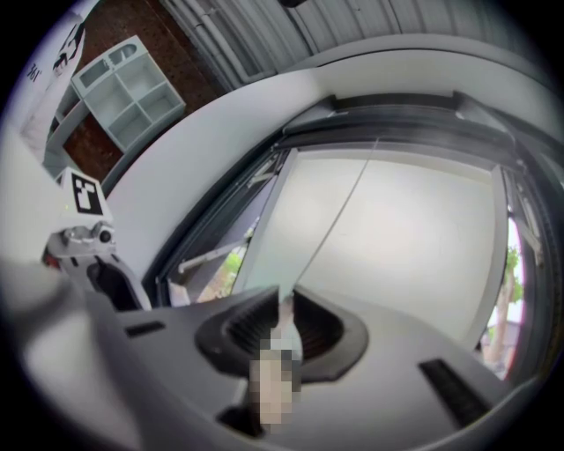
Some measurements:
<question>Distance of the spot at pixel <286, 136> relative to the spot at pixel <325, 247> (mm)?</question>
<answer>505 millimetres</answer>
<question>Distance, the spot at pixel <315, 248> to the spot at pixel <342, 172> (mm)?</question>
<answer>291 millimetres</answer>
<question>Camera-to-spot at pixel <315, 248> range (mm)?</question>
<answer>425 millimetres</answer>
